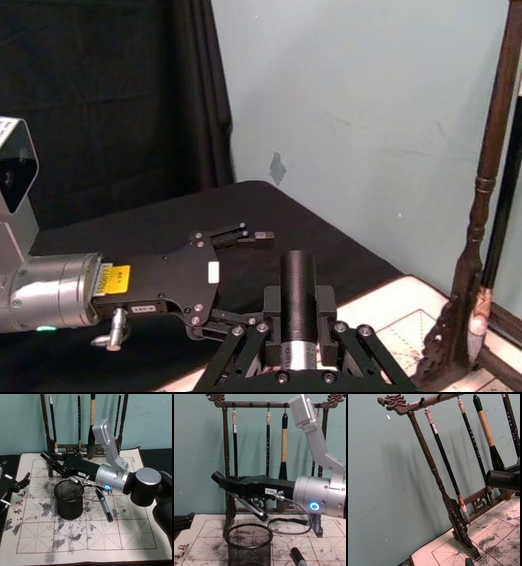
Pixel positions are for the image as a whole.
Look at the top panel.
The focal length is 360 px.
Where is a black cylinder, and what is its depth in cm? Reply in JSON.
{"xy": [299, 294], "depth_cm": 15.7}
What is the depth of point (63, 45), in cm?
80.2
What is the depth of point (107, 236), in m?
0.629
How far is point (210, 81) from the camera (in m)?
0.883
